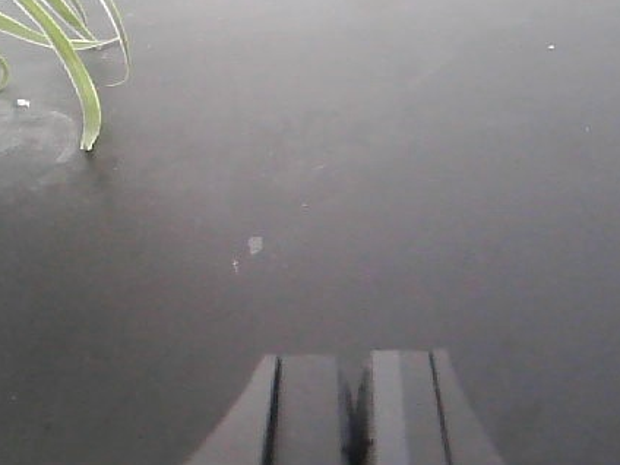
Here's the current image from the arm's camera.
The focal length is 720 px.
Can you tell me whether the point at 315,410 or the point at 380,57 is closer to the camera? the point at 315,410
Please identify which of the point at 559,421 and the point at 322,168 is nearest the camera. the point at 559,421
How much farther into the scene does the point at 44,142 lie than the point at 518,440? In inches, please. ~10.3 in
What distance is the point at 126,183 from the camera at? In inches, please. ~17.9 in
